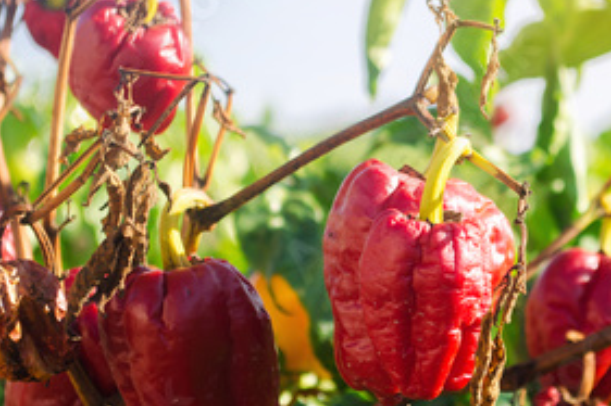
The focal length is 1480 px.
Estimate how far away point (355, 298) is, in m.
0.564
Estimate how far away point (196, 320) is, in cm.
55.4
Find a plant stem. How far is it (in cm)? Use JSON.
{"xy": [75, 18], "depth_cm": 60.6}
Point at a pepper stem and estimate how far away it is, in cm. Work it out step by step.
Position in the image: (442, 170)
Edge pixels: (427, 220), (457, 116)
Size in pixels = sqrt((457 - 427)^2 + (220 - 116)^2) = 108 px
True size ≈ 4.0 cm
Depth = focal length * true size / size in pixels = 1480 * 4.0 / 108 = 54.8 cm
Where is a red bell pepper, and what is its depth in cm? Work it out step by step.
Position in the image: (412, 281)
Edge pixels: (407, 398), (414, 176)
Size in pixels = sqrt((414 - 407)^2 + (398 - 176)^2) = 222 px
True size ≈ 8.3 cm
Depth = focal length * true size / size in pixels = 1480 * 8.3 / 222 = 55.3 cm
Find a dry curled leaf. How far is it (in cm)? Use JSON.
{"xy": [18, 322], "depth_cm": 54.4}
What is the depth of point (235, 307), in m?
0.567
